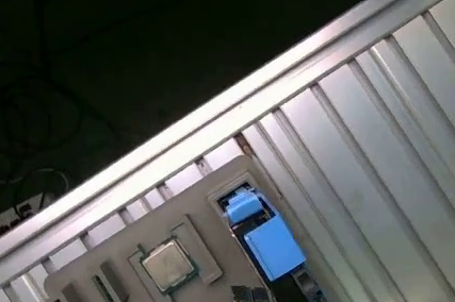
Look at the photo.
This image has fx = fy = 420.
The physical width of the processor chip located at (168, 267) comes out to 0.035 m.
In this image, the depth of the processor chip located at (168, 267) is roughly 0.343 m.
